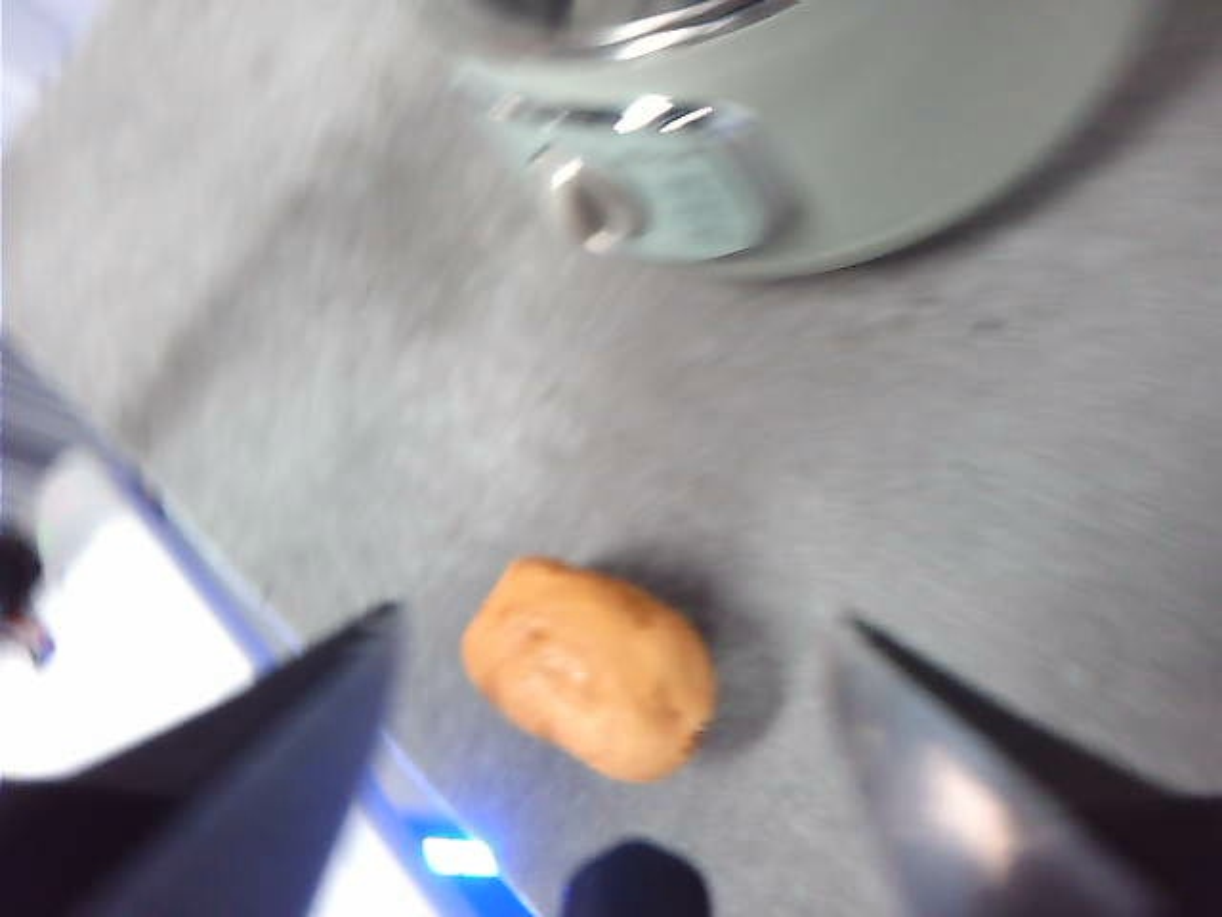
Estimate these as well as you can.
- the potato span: 9 centimeters.
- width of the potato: 6 centimeters.
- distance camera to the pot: 24 centimeters.
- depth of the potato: 27 centimeters.
